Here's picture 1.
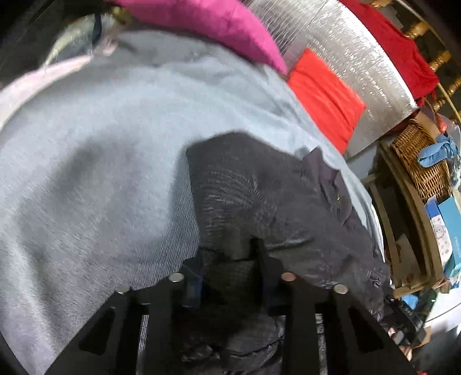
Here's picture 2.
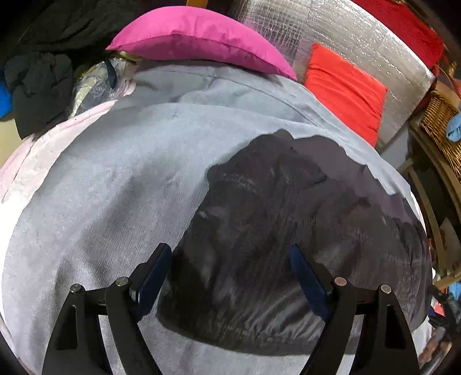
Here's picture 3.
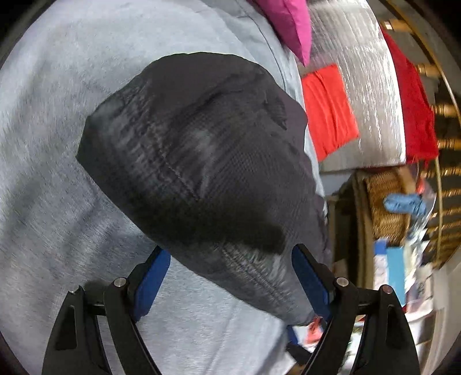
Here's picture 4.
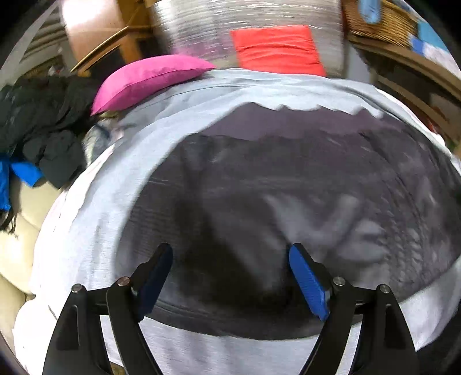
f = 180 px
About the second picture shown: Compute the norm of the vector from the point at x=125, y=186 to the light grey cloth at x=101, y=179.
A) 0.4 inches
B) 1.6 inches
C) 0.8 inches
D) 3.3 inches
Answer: B)
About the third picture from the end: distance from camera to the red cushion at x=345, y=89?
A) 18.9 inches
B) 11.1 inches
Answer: A)
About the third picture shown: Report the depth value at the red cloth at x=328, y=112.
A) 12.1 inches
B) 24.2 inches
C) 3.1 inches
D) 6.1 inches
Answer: B)
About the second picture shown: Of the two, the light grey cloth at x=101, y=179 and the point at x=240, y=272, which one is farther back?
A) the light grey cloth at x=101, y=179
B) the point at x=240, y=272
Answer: A)
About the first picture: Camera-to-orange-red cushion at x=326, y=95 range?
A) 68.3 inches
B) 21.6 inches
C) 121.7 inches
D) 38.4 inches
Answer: B)
